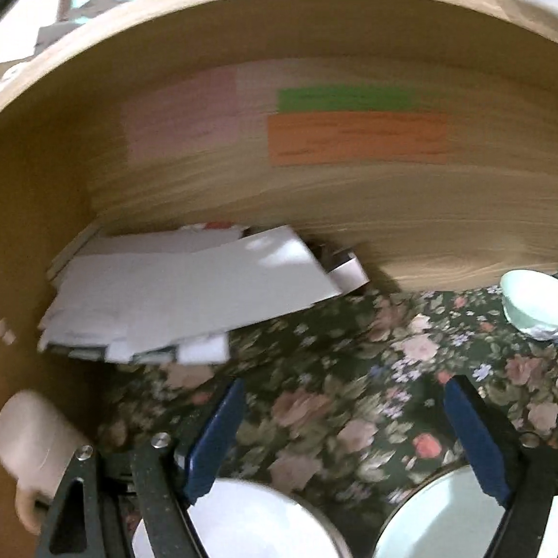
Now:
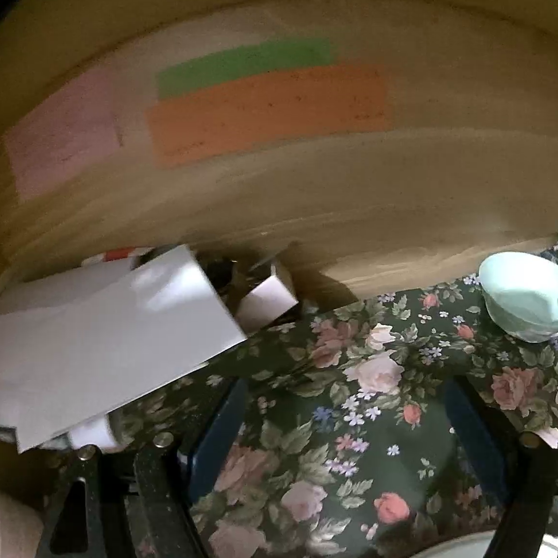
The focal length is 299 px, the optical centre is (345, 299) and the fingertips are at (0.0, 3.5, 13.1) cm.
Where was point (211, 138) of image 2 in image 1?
[315, 149]
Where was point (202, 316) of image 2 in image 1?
[304, 276]
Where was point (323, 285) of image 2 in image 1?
[379, 278]
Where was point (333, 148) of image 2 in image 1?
[404, 172]
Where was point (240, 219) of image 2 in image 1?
[325, 215]
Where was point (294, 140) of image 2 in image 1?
[377, 162]
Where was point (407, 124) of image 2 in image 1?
[461, 161]
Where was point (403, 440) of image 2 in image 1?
[438, 396]
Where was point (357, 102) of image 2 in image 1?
[428, 141]
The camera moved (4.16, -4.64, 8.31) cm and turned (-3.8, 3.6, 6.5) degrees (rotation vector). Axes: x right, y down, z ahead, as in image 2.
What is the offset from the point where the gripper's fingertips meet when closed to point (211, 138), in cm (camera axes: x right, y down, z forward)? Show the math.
Match in image 1: (315, 149)
Lens distortion: too large to triangulate
Estimated depth ≈ 20.5 cm
Right of the camera ≈ -11.2 cm
Down from the camera ≈ -13.5 cm
Offset = (right, down, depth) - fingertips = (-11.2, -13.5, 20.5) - (0.0, 3.5, 13.1) = (-11.2, -17.0, 7.4) cm
Would closing now pinch that exact spot? no
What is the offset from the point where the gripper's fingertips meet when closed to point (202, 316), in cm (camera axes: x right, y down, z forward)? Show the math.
Match in image 1: (304, 276)
Lens distortion: too large to triangulate
Estimated depth ≈ 18.6 cm
Right of the camera ≈ -9.7 cm
Down from the camera ≈ 1.2 cm
Offset = (right, down, depth) - fingertips = (-9.7, 1.2, 18.6) - (0.0, 3.5, 13.1) = (-9.7, -2.3, 5.5) cm
Would closing now pinch that exact spot? no
